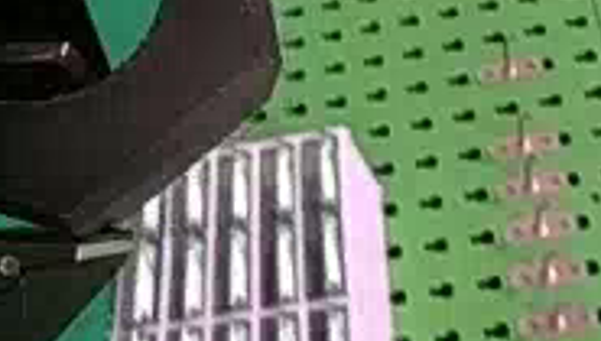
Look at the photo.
Please compute the straight-line distance between pixel (514, 112) and pixel (550, 297). Measure in cm. Answer in JSON.
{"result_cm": 22.4}
Depth estimate for pixel (469, 21), please. Measure in cm. Answer in JSON.
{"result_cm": 84.6}
Is pixel (550, 297) more than 200 cm from where the picture was taken? Answer in JSON.
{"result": false}
Tell me how far into the scene pixel (459, 319) sits, measured from the camera. Measure in cm. Answer in JSON.
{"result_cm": 69.6}
Report the point-to-point distance between pixel (427, 232) and pixel (459, 319). Measure in cm. Answer in JSON.
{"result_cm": 10.2}
Give the depth of pixel (514, 112) relative to the camera. Measure in cm. Answer in JSON.
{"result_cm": 78.4}
What's the depth of pixel (427, 232) in this frame? Measure in cm. Answer in JSON.
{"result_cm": 74.8}
